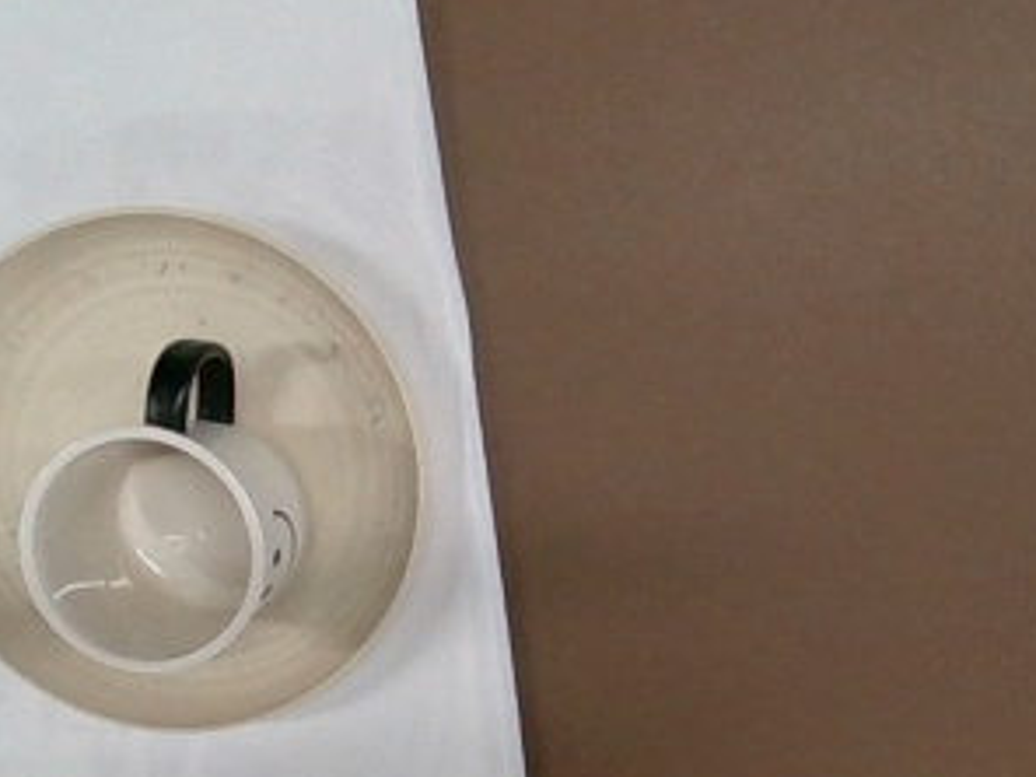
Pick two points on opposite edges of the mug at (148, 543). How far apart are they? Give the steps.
Actual span ≈ 11.0 cm
Endpoints: (56, 634), (257, 439)
Span in the image = √((257 − 56)² + (634 − 439)²) = 280 px
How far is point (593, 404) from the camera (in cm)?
59.1
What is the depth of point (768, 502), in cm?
59.7
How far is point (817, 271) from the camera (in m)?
0.577
